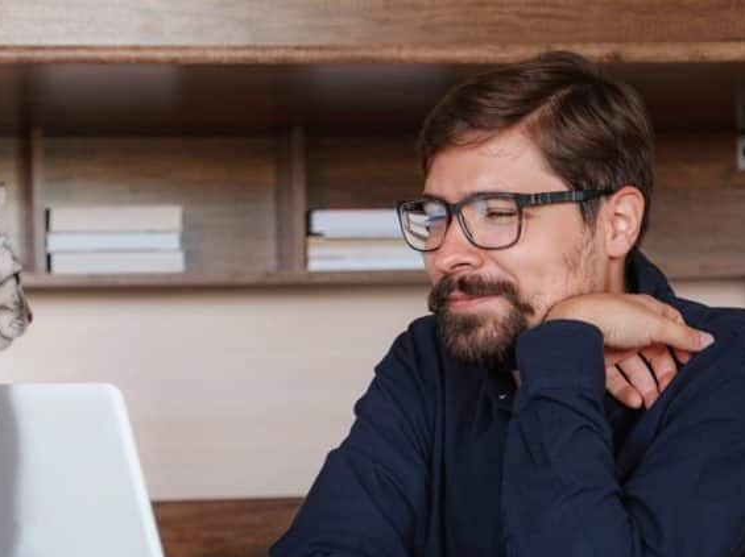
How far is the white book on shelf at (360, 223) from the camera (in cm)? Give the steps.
Edges: (308, 223), (399, 223)
Real size ≈ 16.8 cm
Size in the image = 399 − 308 = 91 px
Focal length ≈ 1580 px
Depth = focal length × real size ÷ size in the image = 1580 × 16.8 ÷ 91 = 291.7 cm
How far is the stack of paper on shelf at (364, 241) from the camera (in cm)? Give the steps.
Edges: (306, 255), (419, 254)
Real size ≈ 20.9 cm
Size in the image = √((419 − 306)² + (255 − 254)²) = 113 px
Depth = focal length × real size ÷ size in the image = 1580 × 20.9 ÷ 113 = 292.2 cm
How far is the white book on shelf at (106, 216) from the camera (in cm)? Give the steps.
Edges: (46, 219), (183, 216)
Real size ≈ 25.3 cm
Size in the image = √((183 − 46)² + (219 − 216)²) = 137 px
Depth = focal length × real size ÷ size in the image = 1580 × 25.3 ÷ 137 = 291.8 cm
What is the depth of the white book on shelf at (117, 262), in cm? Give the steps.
Edges: (49, 265), (185, 261)
Real size ≈ 24.9 cm
Size in the image = √((185 − 49)² + (265 − 261)²) = 136 px
Depth = focal length × real size ÷ size in the image = 1580 × 24.9 ÷ 136 = 289.3 cm
